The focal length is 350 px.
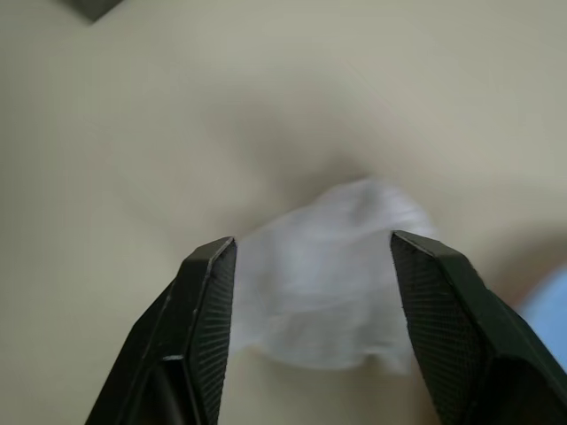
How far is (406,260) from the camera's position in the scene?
0.295 ft

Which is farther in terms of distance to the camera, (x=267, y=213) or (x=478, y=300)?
(x=267, y=213)

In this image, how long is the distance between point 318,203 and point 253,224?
0.095 feet

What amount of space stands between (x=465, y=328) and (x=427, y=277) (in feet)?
0.054

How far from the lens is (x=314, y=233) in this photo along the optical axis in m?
0.144

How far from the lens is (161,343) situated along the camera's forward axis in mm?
60

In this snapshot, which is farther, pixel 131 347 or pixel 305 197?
pixel 305 197

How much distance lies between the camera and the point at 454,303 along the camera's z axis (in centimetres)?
6.5

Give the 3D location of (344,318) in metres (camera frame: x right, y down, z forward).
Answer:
(0.025, 0.042, 0.136)

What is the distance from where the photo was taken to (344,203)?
5.91 inches

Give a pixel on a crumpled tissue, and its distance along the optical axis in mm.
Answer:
[323,283], 138 mm

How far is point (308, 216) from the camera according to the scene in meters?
0.146

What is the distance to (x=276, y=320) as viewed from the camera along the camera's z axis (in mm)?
131

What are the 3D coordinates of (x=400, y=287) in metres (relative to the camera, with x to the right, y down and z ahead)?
(0.033, 0.021, 0.097)

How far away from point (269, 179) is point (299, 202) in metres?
0.018

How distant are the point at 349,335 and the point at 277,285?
3.4cm

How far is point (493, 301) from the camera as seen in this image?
0.063 meters

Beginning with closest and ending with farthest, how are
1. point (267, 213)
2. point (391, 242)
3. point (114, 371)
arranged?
point (114, 371) < point (391, 242) < point (267, 213)
